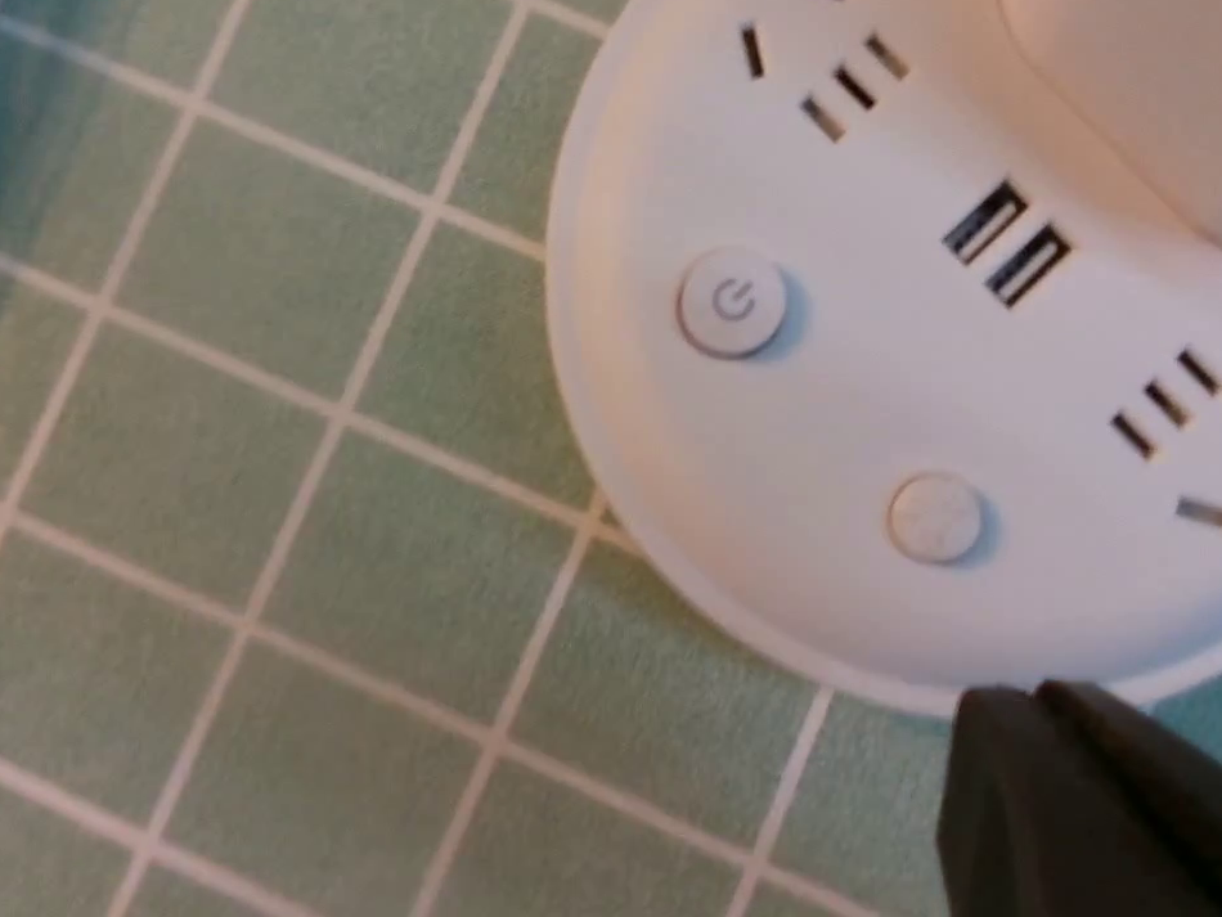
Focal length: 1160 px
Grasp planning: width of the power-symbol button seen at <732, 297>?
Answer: 1.5 cm
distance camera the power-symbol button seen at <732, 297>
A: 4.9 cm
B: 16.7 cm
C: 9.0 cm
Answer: B
